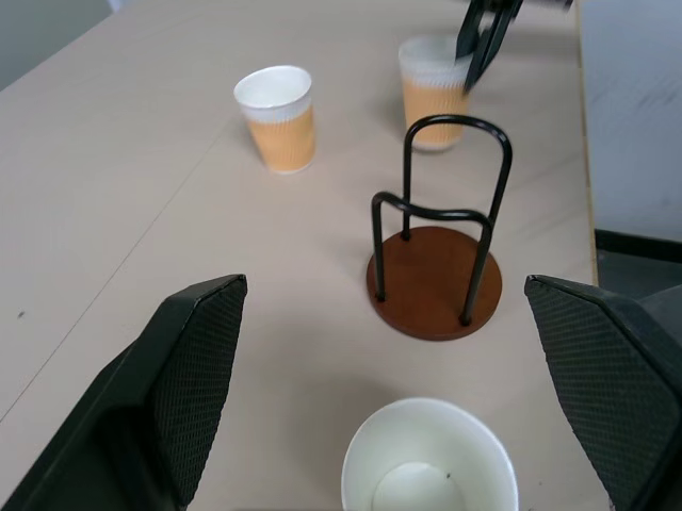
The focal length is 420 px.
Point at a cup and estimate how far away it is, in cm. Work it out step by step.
Pixel: (273, 98)
Edges: (264, 68), (307, 165)
Size in pixels = sqrt((307 - 264)^2 + (165 - 68)^2) = 106 px
True size ≈ 10.0 cm
Depth = focal length * true size / size in pixels = 420 * 10.0 / 106 = 39.6 cm
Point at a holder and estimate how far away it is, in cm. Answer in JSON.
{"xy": [424, 263], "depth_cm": 34.1}
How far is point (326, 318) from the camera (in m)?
0.33
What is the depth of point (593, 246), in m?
0.34
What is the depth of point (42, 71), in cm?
66.8
